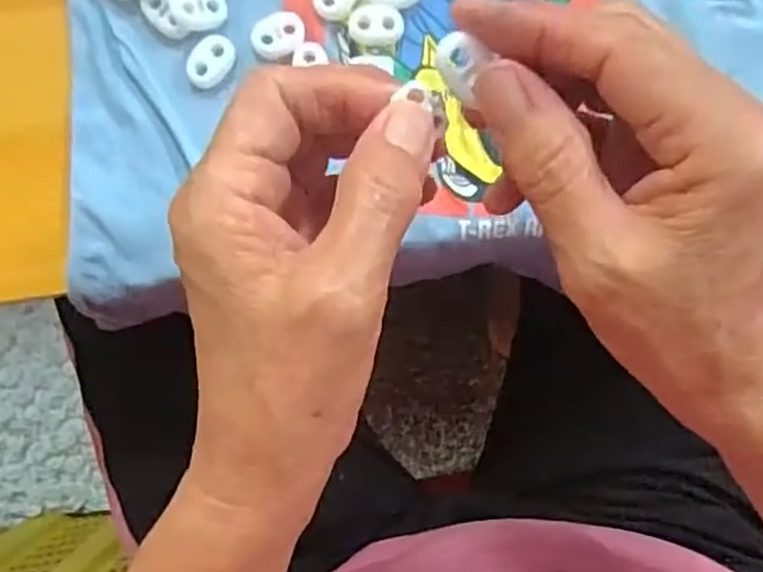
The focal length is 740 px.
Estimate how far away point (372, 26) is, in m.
0.307
